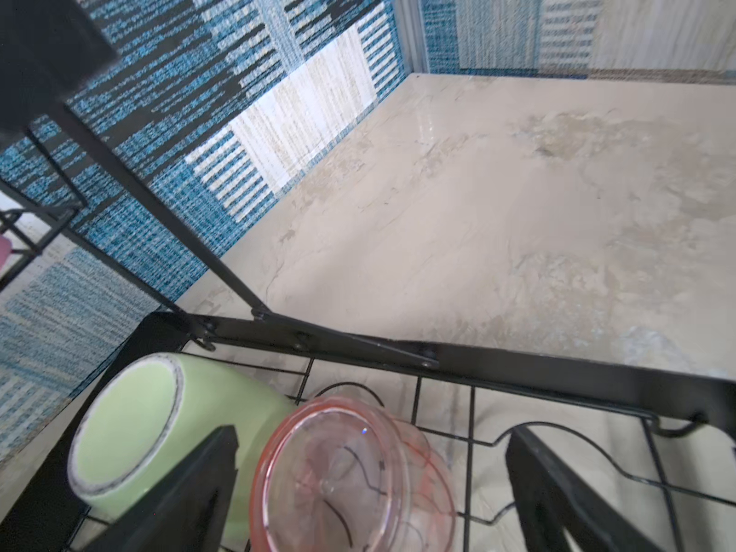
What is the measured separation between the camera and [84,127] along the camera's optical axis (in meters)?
0.11

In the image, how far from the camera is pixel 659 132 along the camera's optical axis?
0.30m

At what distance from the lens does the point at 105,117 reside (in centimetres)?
31.4

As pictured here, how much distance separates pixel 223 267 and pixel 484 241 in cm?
23.3

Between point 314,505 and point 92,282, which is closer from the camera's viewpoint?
point 314,505

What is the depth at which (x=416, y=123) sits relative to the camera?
0.45 m

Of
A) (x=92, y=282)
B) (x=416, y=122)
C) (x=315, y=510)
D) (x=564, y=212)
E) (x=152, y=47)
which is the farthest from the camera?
(x=416, y=122)

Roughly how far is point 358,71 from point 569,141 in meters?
0.34

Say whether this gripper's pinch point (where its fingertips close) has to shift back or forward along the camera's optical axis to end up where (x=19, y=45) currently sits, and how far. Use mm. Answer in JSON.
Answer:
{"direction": "back", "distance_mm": 40}

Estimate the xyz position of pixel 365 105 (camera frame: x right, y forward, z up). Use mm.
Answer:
(-3, 537, 282)

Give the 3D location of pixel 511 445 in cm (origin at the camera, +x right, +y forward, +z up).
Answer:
(4.5, 9.6, -4.9)

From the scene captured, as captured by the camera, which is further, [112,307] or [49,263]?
[112,307]

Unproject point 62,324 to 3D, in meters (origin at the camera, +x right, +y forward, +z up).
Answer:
(-0.336, 0.346, -0.050)

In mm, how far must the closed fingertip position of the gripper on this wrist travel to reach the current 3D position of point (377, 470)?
32

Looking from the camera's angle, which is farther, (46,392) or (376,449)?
(46,392)

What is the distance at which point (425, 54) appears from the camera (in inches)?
21.70

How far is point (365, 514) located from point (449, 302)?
18.3 cm

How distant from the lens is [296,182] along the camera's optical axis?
1.626 feet

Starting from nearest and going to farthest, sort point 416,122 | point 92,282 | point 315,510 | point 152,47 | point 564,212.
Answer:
point 315,510, point 564,212, point 152,47, point 92,282, point 416,122

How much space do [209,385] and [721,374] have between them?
0.29 metres

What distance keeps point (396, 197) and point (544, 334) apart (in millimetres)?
216

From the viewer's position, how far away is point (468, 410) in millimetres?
206

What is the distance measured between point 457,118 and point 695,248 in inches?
11.64

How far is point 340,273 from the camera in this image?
331 mm

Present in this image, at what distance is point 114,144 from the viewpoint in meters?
0.33

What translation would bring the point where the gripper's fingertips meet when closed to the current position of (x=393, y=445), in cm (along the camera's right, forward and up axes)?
(0.8, 2.6, -1.4)

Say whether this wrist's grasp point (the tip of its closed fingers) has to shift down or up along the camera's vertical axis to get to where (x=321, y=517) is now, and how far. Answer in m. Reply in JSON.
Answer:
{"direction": "down", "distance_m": 0.036}
